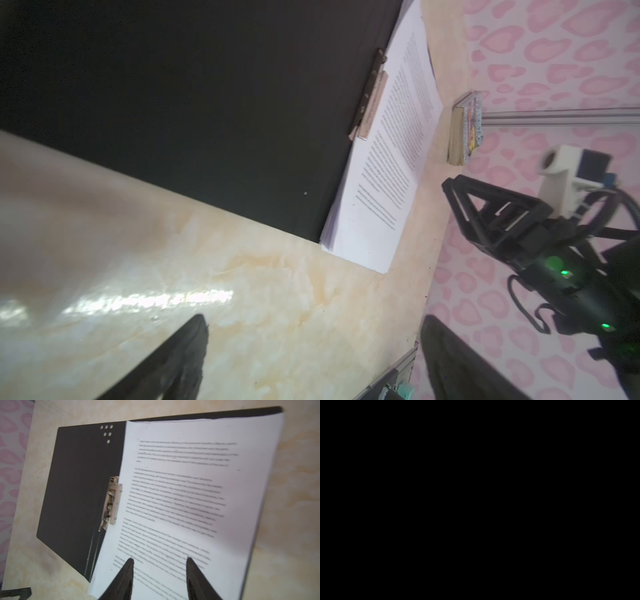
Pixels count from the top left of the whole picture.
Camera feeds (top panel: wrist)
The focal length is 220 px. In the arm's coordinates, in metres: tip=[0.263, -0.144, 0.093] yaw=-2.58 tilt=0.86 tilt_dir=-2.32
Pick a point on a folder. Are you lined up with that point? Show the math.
Folder: at (207, 104)
Going straight down, the gripper lands at: (217, 261)
Error right in the image ≈ 0.003 m
Error up in the image ≈ 0.090 m
Image right, in the arm's axes = (cos(yaw), sin(yaw)) = (cos(-2.58), sin(-2.58)) = (-0.846, -0.533)
Image up, in the arm's axes = (-sin(yaw), cos(yaw)) = (0.533, -0.846)
Move = error right × image right + error up × image up = 0.003 × (-0.846, -0.533) + 0.090 × (0.533, -0.846) = (0.045, -0.078) m
New position = tip + move = (0.263, -0.144) + (0.045, -0.078) = (0.308, -0.222) m
Length of the move = √(0.045² + (-0.078)²) = 0.090 m
Lined up (within 0.02 m)? 0.090 ≥ 0.02, so no
